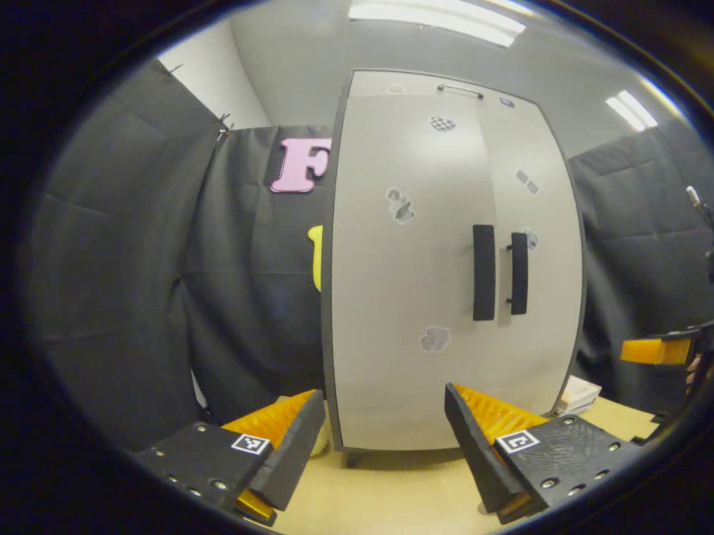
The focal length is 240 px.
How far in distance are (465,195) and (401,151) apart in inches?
5.63

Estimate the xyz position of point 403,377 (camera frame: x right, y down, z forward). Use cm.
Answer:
(7.5, 21.1, 35.5)

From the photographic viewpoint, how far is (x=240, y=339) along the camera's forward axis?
827 mm

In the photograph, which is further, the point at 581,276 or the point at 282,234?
the point at 282,234

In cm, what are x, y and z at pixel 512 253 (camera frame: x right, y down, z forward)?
(25.4, -2.7, 32.9)

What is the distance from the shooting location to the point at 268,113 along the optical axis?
87.59 inches

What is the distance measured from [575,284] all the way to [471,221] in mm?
303

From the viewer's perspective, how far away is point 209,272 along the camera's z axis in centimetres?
82.9

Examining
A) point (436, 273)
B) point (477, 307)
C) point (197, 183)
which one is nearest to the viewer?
point (477, 307)

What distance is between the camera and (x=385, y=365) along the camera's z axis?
1.176ft

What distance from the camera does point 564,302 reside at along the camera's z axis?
34.7cm

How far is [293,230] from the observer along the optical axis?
36.56 inches

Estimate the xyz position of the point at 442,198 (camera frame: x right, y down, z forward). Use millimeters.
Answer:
(139, -133, 362)

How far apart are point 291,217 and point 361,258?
2.195ft

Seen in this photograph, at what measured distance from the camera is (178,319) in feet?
2.31

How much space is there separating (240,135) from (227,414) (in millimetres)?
1547

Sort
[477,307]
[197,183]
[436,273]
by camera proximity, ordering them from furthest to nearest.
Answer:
[197,183] → [436,273] → [477,307]

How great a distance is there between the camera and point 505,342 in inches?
13.68

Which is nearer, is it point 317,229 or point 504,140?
point 504,140

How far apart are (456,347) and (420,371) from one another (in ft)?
0.25

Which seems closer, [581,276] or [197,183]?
[581,276]

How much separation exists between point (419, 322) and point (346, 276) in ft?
0.47

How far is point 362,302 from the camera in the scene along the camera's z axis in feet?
1.21
